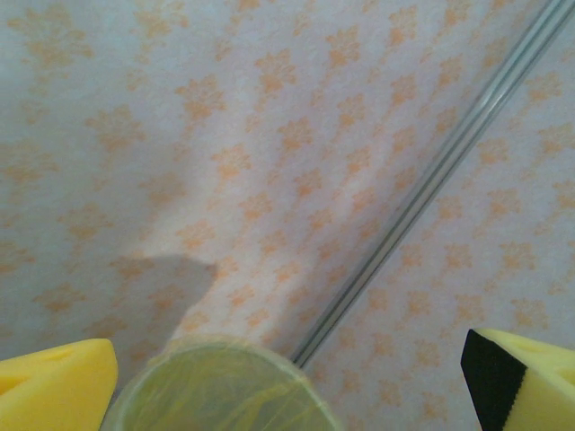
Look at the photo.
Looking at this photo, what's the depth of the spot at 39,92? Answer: roughly 311 mm
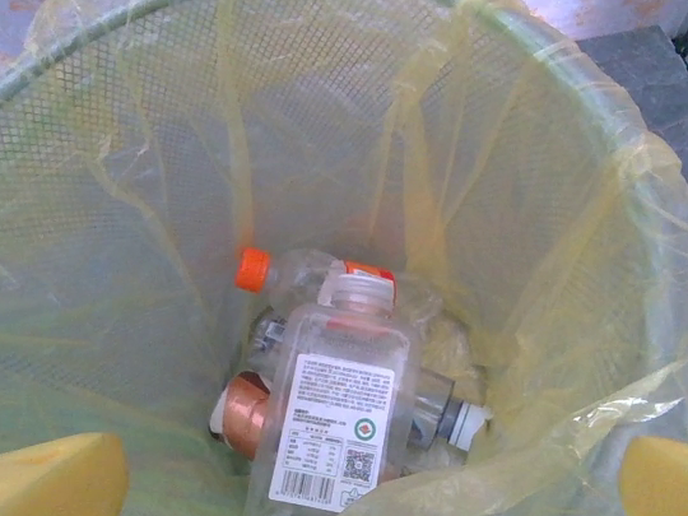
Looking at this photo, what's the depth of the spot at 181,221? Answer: roughly 296 mm
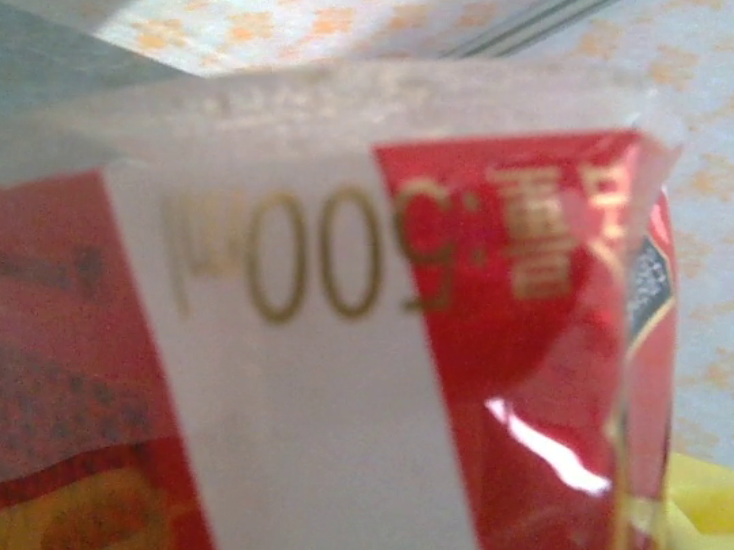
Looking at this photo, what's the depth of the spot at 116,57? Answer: roughly 520 mm
